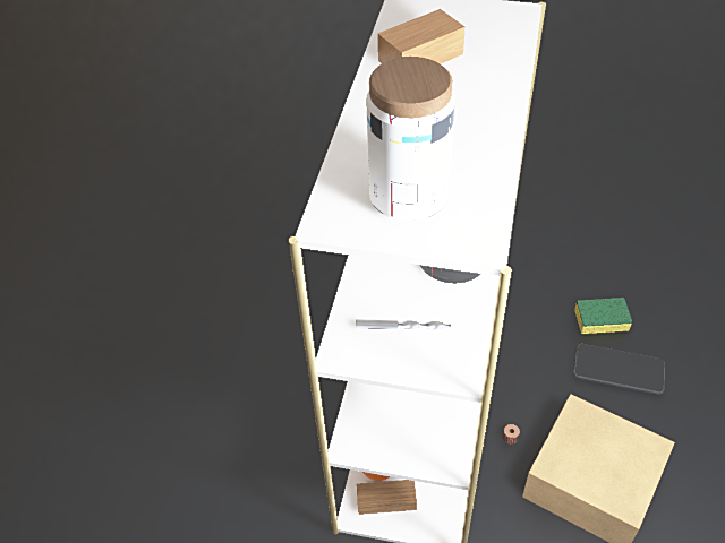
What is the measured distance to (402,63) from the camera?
0.669 meters

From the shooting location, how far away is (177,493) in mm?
1252

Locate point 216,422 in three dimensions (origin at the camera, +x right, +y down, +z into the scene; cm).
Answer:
(-24.0, 25.0, 133.3)

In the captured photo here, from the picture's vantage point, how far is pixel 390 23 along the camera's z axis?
95.2 centimetres

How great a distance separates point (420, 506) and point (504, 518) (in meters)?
0.128

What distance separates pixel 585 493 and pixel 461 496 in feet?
0.616

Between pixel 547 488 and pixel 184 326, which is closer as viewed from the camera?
pixel 547 488

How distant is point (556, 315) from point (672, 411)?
0.855ft

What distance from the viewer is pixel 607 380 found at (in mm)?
1349

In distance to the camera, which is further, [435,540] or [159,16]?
[159,16]

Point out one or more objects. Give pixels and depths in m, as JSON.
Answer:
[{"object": "block", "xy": [386, 497], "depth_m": 1.197}, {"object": "jar", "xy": [410, 137], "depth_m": 0.653}, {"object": "phone", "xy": [620, 369], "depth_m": 1.363}, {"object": "box", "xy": [598, 471], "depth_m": 1.162}]

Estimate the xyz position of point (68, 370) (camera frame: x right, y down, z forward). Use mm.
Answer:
(-512, 173, 1412)

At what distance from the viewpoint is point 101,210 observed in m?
1.673

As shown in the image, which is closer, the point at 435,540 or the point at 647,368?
the point at 435,540

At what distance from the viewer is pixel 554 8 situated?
213.1cm

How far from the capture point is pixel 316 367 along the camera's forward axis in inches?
34.79

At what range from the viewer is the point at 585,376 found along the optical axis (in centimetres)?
135.7

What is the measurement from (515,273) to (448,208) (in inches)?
31.97
